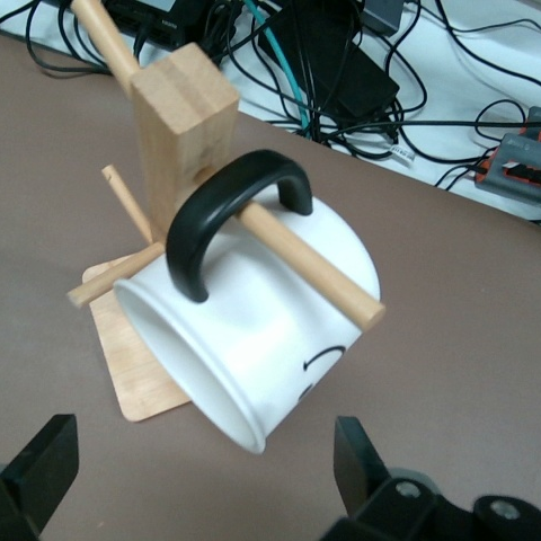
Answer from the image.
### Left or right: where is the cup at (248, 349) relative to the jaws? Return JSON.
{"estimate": "right"}

